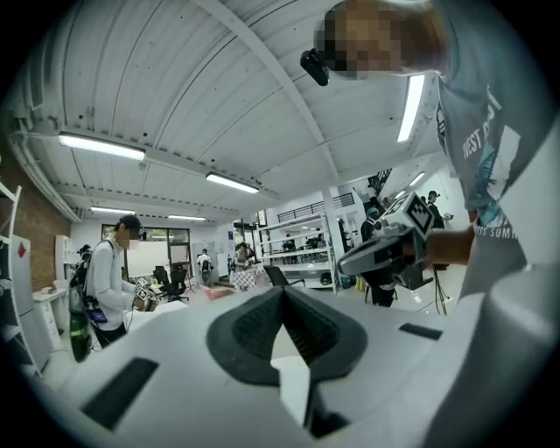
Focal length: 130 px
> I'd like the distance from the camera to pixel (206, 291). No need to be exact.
about 4 feet
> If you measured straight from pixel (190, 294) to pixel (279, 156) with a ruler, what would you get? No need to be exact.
about 13 feet
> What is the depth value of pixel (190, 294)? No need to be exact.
about 10 feet
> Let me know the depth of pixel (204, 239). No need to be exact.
about 14 feet
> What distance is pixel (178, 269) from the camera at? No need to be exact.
about 8 feet
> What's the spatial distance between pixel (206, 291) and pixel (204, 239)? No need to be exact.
about 12 feet
